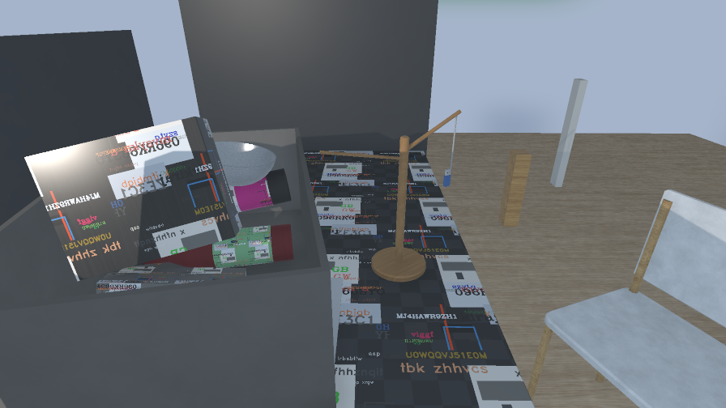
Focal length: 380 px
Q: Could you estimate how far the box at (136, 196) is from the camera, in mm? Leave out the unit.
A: 485
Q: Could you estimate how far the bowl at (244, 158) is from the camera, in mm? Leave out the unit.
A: 861
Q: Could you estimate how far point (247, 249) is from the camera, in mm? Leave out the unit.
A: 742
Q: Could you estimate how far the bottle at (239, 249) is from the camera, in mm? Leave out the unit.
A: 740
